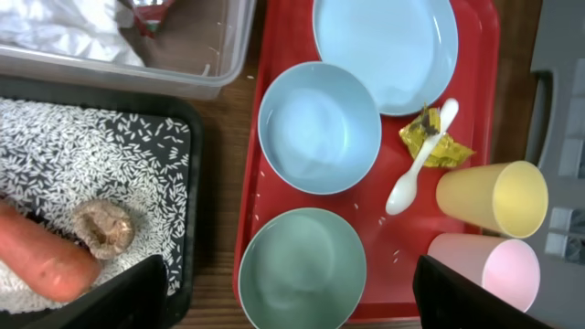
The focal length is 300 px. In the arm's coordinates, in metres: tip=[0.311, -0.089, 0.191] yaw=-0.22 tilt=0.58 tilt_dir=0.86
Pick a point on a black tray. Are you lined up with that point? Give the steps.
Black tray: pixel (195, 164)
Where the gripper would land: (230, 209)
Gap right in the picture ≈ -0.033 m
Gap up in the picture ≈ 0.042 m
Picture right, in the arm's axes = (cos(yaw), sin(yaw)) = (cos(-0.22), sin(-0.22)) = (0.976, -0.218)
Picture up, in the arm's axes = (-sin(yaw), cos(yaw)) = (0.218, 0.976)
Move = gap right · picture right + gap up · picture up = -0.033 · (0.976, -0.218) + 0.042 · (0.218, 0.976) = (-0.023, 0.048) m
New position = tip + move = (0.311, -0.089) + (-0.023, 0.048) = (0.288, -0.041) m
Distance to move = √((-0.023)² + 0.048²) = 0.053 m
Lined up (within 0.02 m)? 0.053 ≥ 0.02, so no
